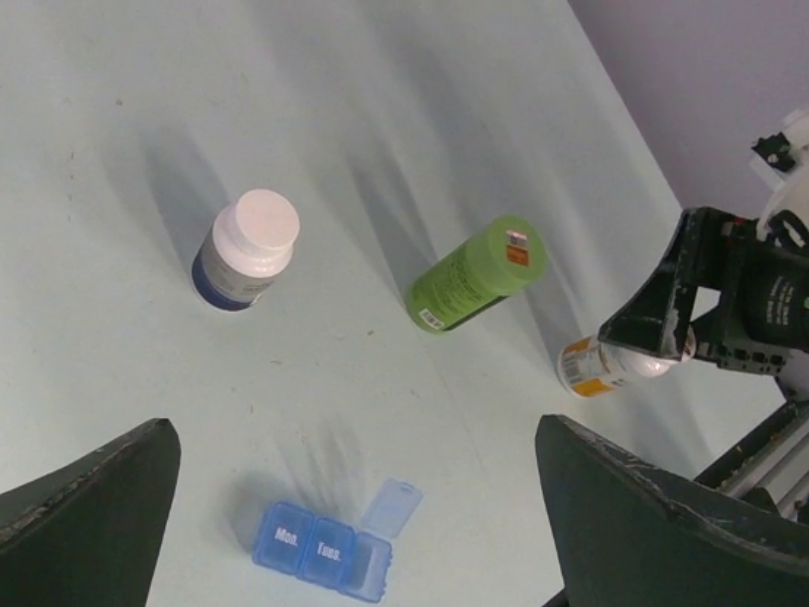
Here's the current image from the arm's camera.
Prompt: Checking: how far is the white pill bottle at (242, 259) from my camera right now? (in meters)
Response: 0.365 m

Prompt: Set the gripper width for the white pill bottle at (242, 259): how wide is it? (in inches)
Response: 1.9 in

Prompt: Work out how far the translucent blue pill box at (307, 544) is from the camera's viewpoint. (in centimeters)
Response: 37.7 cm

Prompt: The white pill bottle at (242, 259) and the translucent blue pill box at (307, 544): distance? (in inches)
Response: 6.8 in

